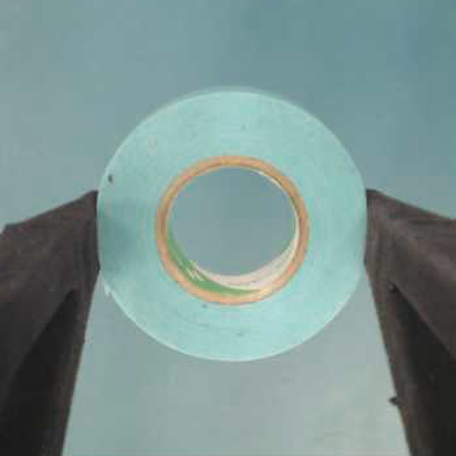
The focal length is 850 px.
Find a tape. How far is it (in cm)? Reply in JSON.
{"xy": [255, 314], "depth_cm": 16.2}
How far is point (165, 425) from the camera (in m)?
0.321
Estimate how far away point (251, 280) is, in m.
0.168
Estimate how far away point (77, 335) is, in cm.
14.0
